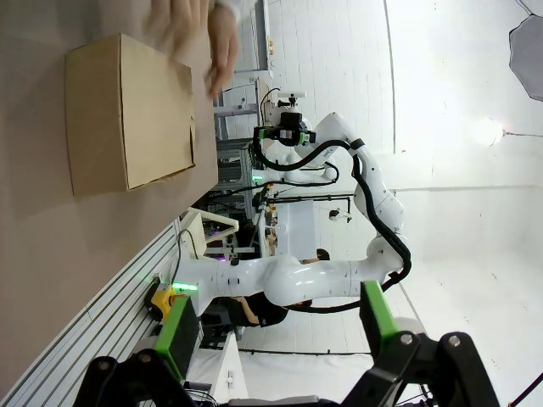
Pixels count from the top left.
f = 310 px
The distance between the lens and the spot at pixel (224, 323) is 2.80 m.
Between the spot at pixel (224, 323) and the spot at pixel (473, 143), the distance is 4.25 m.
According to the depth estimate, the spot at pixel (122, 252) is 0.42 m from the camera.
